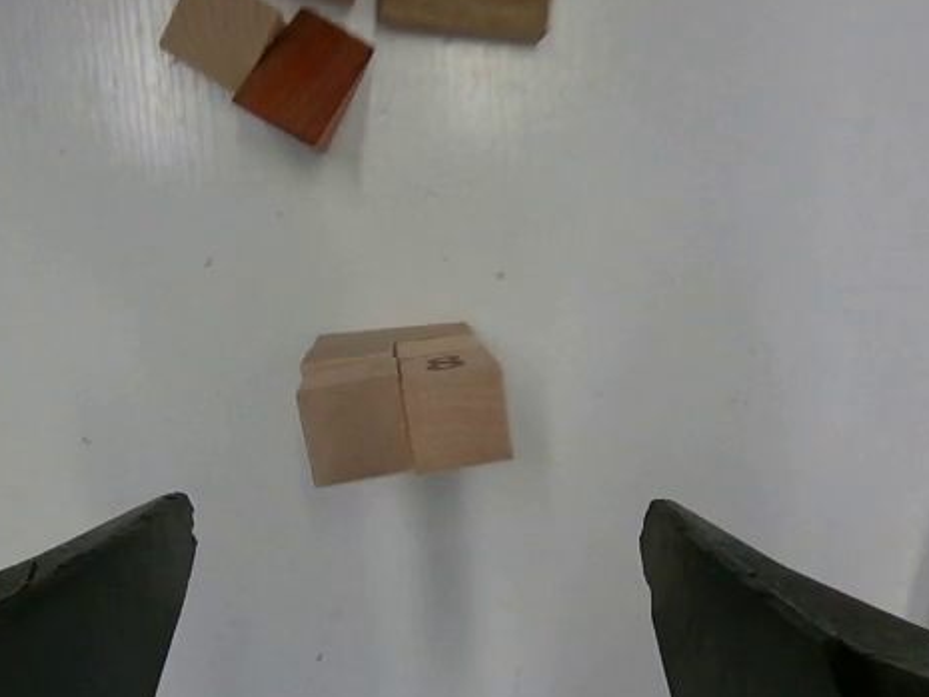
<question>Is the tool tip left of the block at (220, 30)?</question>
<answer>No</answer>
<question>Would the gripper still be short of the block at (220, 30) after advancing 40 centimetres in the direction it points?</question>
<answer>No</answer>
